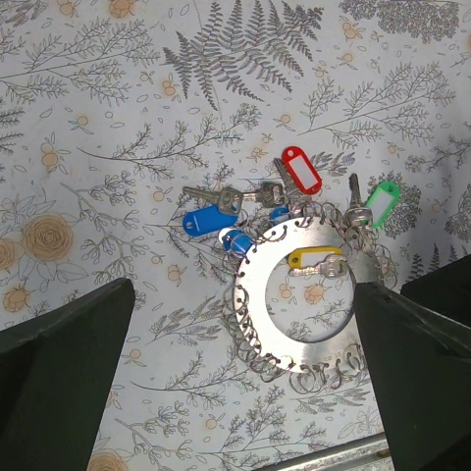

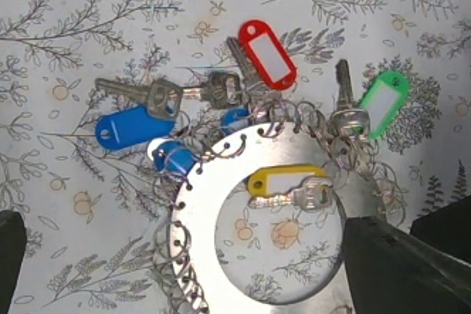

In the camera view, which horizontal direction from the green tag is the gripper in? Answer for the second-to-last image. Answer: left
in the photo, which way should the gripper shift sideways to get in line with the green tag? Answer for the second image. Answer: right
